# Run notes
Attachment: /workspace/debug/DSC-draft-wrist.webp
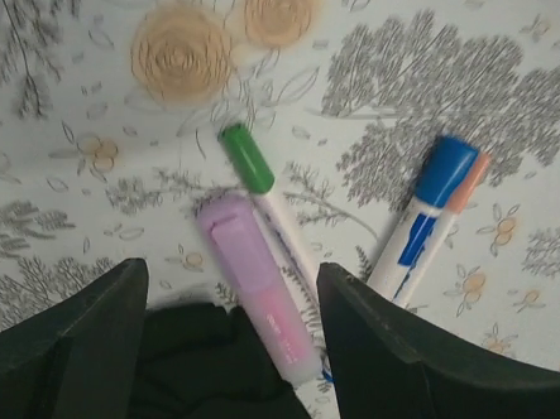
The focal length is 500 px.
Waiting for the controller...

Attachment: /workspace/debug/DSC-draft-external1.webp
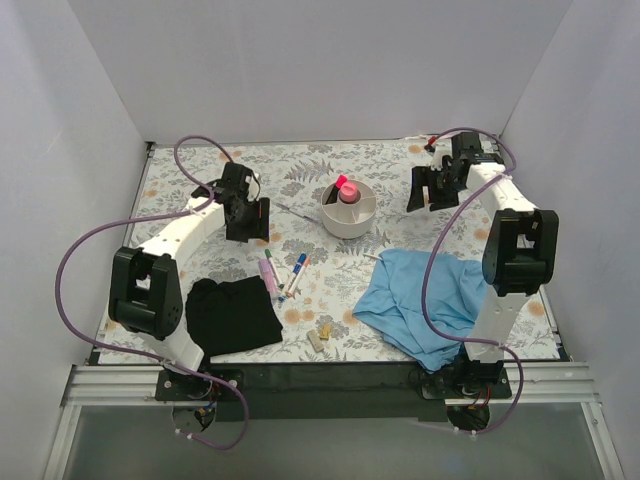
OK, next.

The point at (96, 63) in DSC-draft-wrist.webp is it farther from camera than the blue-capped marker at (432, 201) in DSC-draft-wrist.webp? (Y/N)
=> N
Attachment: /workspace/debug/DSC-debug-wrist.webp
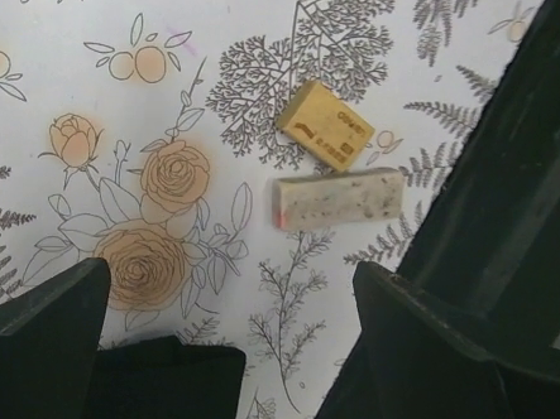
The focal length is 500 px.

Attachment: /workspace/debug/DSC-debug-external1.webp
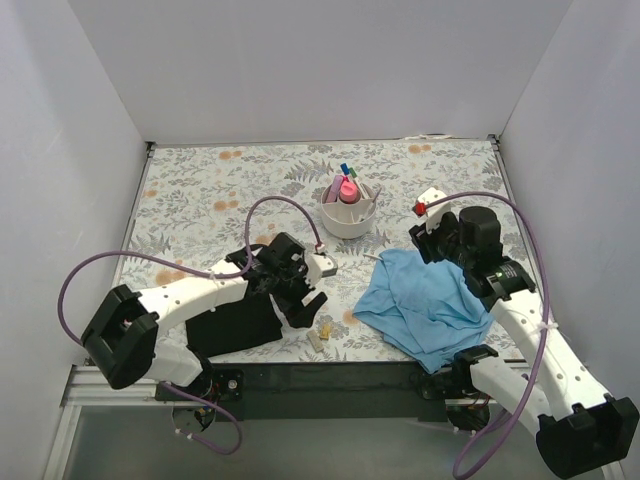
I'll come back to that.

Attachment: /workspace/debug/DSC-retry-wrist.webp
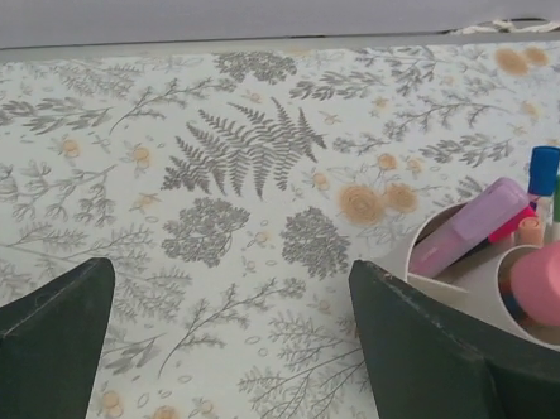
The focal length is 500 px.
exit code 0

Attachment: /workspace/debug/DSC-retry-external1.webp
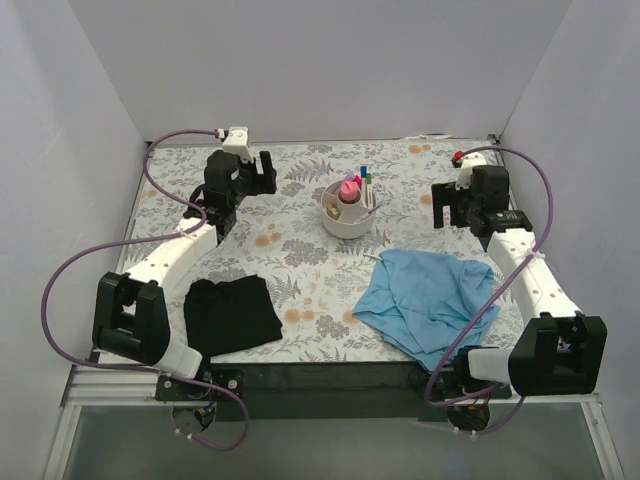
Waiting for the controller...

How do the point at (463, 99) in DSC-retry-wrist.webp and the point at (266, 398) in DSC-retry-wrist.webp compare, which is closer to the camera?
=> the point at (266, 398) in DSC-retry-wrist.webp
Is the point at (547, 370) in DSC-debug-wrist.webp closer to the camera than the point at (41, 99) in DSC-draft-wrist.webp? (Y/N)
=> Y
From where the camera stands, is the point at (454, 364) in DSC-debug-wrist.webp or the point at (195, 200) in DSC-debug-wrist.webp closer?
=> the point at (454, 364) in DSC-debug-wrist.webp
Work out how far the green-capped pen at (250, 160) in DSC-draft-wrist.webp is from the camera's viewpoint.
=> approximately 209 millimetres
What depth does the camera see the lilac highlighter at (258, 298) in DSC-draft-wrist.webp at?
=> approximately 233 millimetres
